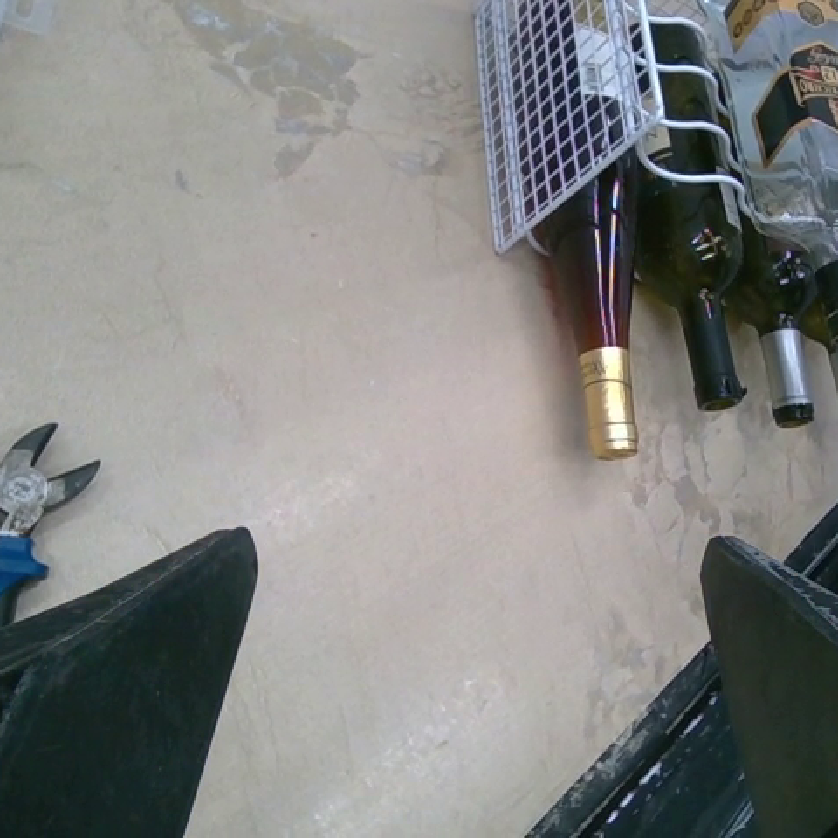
Locate a rack with one point.
Answer:
(550, 105)
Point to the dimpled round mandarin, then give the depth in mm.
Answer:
I can't spot any dimpled round mandarin.
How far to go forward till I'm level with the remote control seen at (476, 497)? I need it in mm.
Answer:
This photo doesn't show any remote control.
